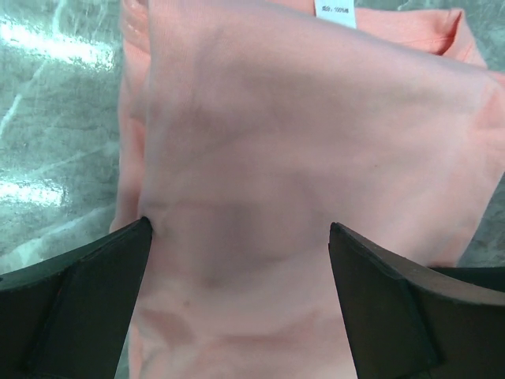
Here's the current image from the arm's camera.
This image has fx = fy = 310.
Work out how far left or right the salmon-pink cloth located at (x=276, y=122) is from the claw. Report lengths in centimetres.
1.7 cm right

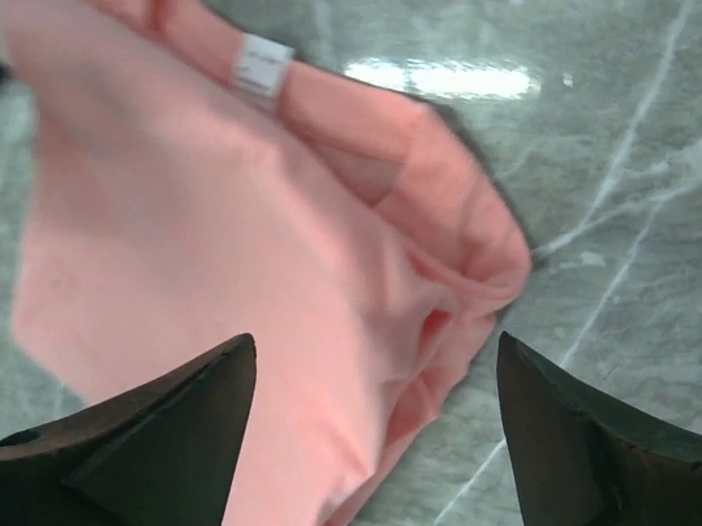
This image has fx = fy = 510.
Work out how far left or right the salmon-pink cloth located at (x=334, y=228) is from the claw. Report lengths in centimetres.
1.6 cm left

